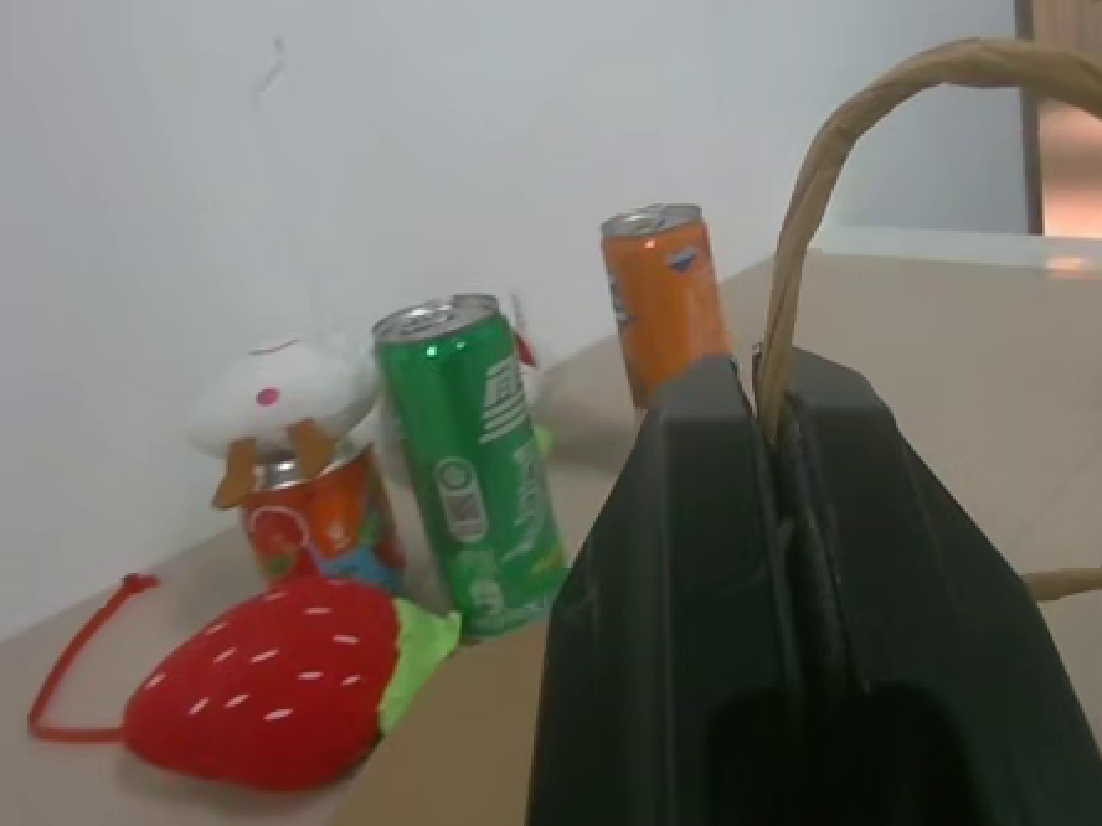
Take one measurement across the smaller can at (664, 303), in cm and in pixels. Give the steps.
True span ~ 5.4 cm
Edge pixels: (616, 312), (719, 293)
Span in the image = sqrt((719 - 616)**2 + (312 - 293)**2) = 105 px
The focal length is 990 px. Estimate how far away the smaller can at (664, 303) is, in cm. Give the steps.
Depth = focal length * true span / span in the image = 990 * 5.4 / 105 = 50.9 cm
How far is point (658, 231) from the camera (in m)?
0.499
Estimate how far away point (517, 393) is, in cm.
41.2
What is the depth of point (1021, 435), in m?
0.512
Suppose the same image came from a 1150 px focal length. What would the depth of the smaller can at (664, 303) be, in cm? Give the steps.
Depth = focal length * true span / span in the image = 1150 * 5.4 / 105 = 59.1 cm
